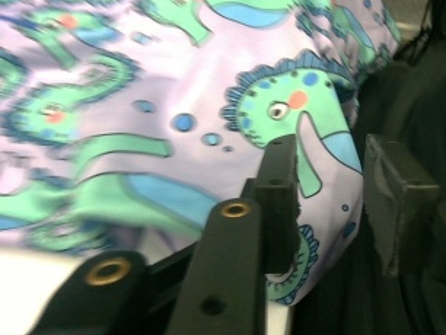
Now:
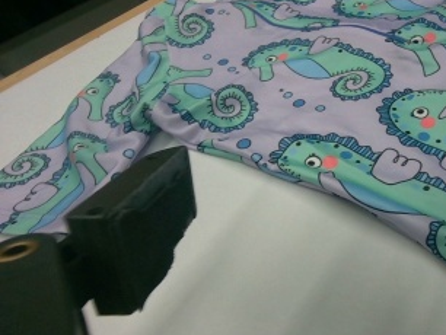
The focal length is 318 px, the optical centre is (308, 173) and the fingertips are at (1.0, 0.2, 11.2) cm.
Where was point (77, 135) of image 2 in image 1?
out of view
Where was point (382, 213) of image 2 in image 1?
out of view
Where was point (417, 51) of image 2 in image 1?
[45, 41]
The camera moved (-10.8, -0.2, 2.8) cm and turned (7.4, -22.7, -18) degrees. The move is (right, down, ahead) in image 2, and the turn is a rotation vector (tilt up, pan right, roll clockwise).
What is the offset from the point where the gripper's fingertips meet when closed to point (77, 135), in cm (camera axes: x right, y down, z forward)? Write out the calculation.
In image 1: out of view, so can't triangulate
Estimated depth ~ 20.9 cm
Right of the camera ~ -15.4 cm
Down from the camera ~ -2.6 cm
From the fingertips = (right, down, depth) - fingertips = (-15.4, -2.6, 20.9) - (1.0, 0.2, 11.2) = (-16.4, -2.8, 9.7) cm
If I closed now, would that point be between the fingertips? no
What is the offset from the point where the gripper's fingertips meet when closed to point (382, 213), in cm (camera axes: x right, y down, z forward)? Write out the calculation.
In image 1: out of view, so can't triangulate
Estimated depth ~ 13.7 cm
Right of the camera = (x - centre x) * depth / focal length = (382 - 308) * 13.7 / 318 = 3.2 cm
Down from the camera = (y - centre y) * depth / focal length = (213 - 173) * 13.7 / 318 = 1.7 cm
From the fingertips = (right, down, depth) - fingertips = (3.2, 1.7, 13.7) - (1.0, 0.2, 11.2) = (2.2, 1.5, 2.5) cm
If I closed now, would that point be between the fingertips? no
